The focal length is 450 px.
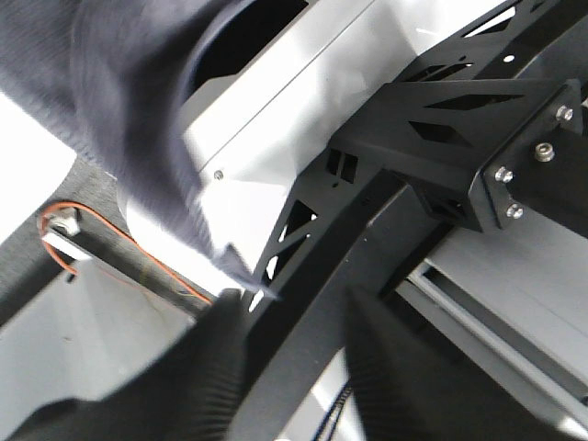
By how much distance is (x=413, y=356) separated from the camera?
83mm

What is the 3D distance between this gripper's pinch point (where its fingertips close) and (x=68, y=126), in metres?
0.103

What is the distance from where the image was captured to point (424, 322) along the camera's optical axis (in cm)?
36.6

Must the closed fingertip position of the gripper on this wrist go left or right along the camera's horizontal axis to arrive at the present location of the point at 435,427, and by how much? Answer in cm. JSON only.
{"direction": "right", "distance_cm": 1.9}

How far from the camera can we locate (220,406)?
9.0cm

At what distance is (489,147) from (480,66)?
5.32 inches

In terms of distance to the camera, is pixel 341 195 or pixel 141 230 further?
pixel 141 230

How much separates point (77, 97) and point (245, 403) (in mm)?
225

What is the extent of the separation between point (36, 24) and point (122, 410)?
129 mm

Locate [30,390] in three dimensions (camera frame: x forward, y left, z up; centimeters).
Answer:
(88.6, 50.6, -36.9)

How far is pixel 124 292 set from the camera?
3.805 feet

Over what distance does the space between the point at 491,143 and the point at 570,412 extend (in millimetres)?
188

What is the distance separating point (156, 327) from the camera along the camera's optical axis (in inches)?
44.80

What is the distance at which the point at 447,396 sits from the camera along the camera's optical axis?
0.229 ft

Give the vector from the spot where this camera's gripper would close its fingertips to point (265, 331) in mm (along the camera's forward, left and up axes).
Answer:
(183, 18, -56)

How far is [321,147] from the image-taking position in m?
0.465

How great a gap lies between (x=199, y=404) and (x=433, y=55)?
16.87 inches

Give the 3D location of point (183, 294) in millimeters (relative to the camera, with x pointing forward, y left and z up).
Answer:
(1440, 345, -298)

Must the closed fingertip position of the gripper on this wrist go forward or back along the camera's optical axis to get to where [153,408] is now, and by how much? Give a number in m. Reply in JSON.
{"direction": "back", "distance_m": 0.055}

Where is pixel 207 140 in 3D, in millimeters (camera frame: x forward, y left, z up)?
(411, 77, 55)

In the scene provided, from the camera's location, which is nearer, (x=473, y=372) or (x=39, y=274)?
(x=473, y=372)

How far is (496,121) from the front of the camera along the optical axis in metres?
0.270

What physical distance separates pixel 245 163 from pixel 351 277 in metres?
0.167

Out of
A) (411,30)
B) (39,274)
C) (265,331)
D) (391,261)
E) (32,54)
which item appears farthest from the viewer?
(39,274)

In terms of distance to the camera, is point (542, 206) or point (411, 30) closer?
point (542, 206)

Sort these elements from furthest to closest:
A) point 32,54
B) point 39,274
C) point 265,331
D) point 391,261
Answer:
point 39,274 > point 391,261 > point 265,331 > point 32,54

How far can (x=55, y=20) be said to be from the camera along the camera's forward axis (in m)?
0.147
